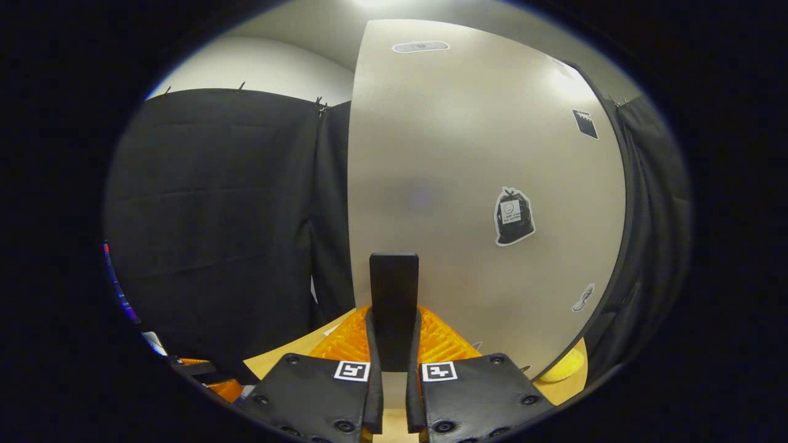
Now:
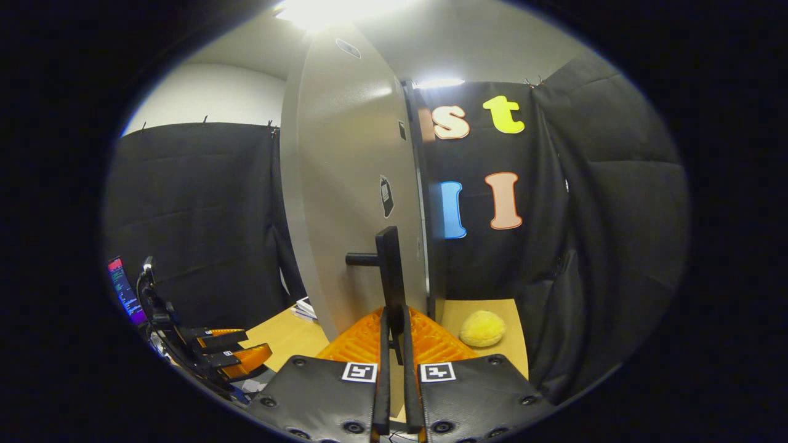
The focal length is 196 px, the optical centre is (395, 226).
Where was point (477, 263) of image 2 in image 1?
hidden
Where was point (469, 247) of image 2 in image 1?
hidden
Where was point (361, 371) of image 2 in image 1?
on the gripper
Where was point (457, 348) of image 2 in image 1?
on the gripper
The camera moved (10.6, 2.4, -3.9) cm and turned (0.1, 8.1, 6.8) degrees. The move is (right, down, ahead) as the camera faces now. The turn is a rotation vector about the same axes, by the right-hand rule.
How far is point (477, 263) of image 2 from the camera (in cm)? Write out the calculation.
In image 1: hidden, so can't triangulate
Depth by eye ~ 90.5 cm
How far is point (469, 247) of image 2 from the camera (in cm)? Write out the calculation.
In image 1: hidden, so can't triangulate
Depth by eye ~ 90.3 cm
